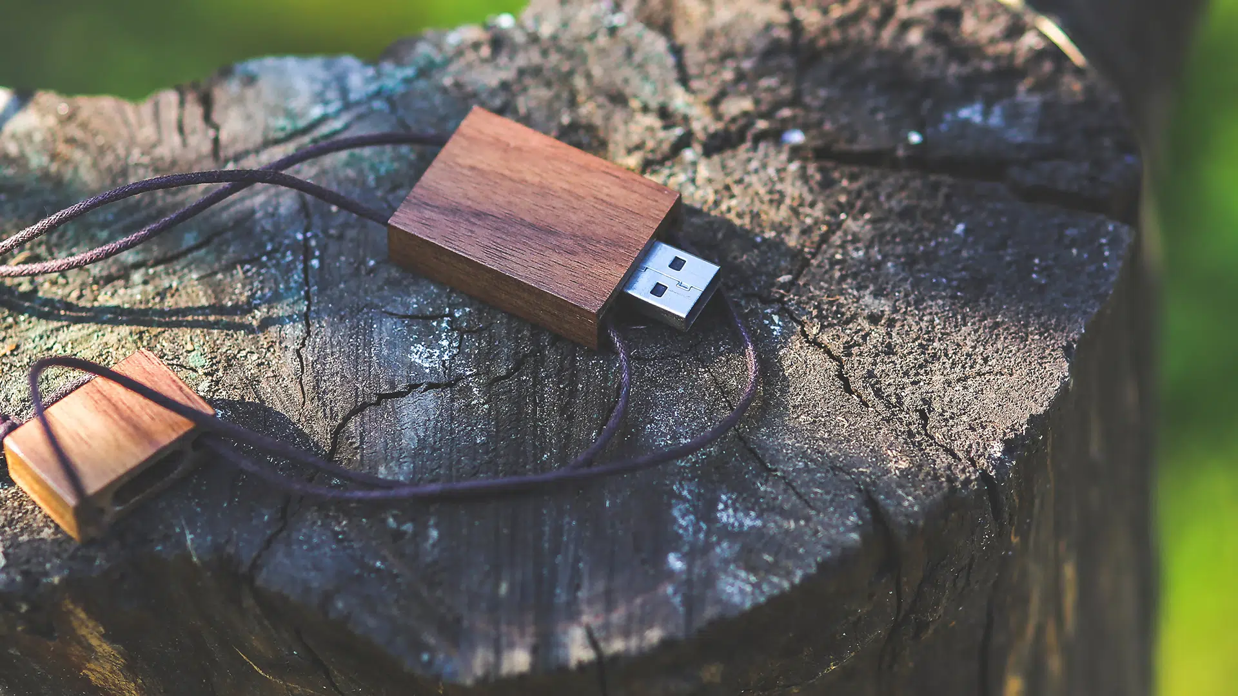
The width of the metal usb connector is 0.012m.
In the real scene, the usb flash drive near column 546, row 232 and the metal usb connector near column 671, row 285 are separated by 0.021m, point to point.
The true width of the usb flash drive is 0.027m.
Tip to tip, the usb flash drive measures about 0.048m.
